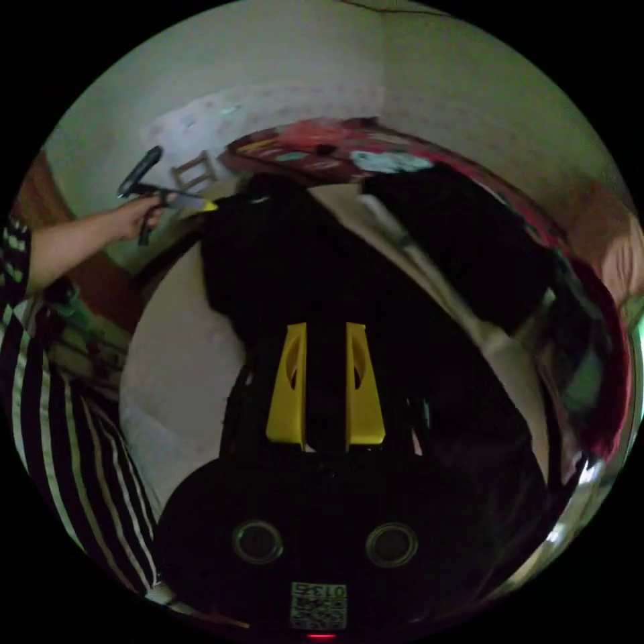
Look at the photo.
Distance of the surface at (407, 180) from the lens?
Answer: Roughly 13 inches.
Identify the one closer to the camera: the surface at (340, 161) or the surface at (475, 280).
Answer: The surface at (475, 280) is closest.
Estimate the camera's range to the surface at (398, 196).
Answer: Close to 13 inches.
